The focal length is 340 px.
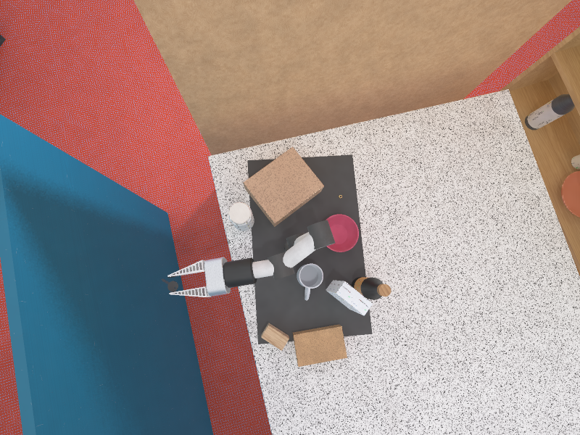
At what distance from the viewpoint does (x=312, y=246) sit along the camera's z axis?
819 millimetres

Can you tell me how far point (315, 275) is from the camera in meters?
1.052

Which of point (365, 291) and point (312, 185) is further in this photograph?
point (312, 185)

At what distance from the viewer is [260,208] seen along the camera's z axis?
1066 mm

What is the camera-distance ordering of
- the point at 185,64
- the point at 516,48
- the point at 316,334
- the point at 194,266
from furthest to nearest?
the point at 516,48 > the point at 316,334 > the point at 194,266 > the point at 185,64

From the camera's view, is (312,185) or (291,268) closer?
(291,268)

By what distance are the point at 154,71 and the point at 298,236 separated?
1460 millimetres

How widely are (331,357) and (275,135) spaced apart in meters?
0.826

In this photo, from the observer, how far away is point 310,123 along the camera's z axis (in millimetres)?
1305

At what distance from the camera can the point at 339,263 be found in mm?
1066

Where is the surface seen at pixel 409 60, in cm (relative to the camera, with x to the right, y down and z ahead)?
(36.4, -47.7, 103.1)

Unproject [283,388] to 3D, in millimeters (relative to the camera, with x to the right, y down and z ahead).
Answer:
(-20, 503, 999)

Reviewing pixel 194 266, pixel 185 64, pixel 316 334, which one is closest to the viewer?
pixel 185 64

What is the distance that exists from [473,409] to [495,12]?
1125 mm

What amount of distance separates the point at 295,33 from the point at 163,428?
117.8 cm

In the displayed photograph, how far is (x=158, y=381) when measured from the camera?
1096 millimetres

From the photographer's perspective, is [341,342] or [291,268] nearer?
[291,268]

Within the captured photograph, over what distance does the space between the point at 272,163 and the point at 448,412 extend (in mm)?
912

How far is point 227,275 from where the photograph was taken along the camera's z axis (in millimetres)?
837

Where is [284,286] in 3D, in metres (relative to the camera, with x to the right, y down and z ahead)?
(-0.017, 0.211, 1.046)

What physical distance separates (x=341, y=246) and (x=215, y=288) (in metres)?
0.422

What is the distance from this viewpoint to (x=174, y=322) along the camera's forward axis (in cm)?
140.1

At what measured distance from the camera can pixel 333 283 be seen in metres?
1.000
